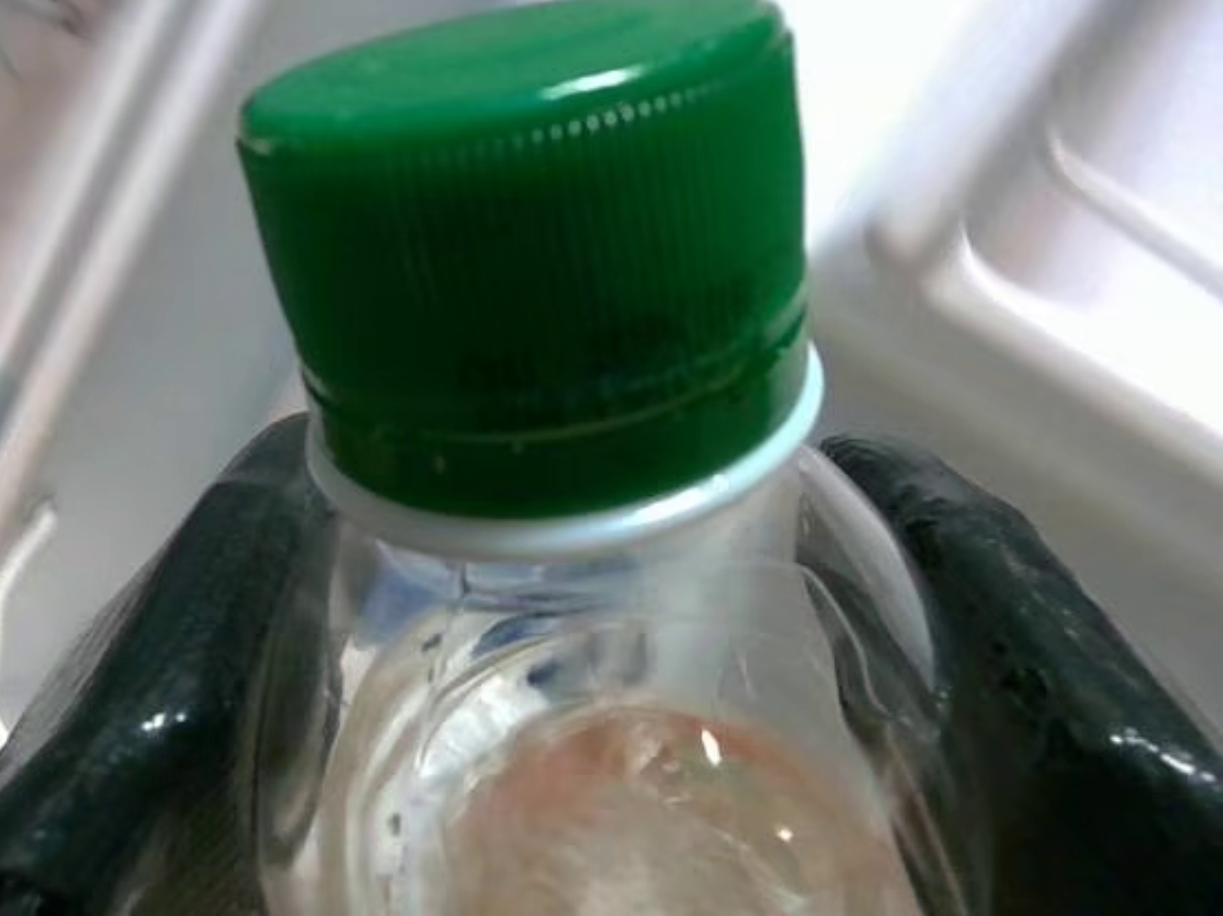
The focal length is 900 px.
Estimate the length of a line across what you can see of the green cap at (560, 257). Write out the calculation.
Physical size ≈ 3.5 cm
Endpoints: (285, 308), (799, 214)
Apparent size = √((799 - 285)² + (308 - 214)²) = 523 px
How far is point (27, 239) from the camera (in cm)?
33.2
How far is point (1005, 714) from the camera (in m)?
0.061
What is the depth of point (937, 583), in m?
0.067
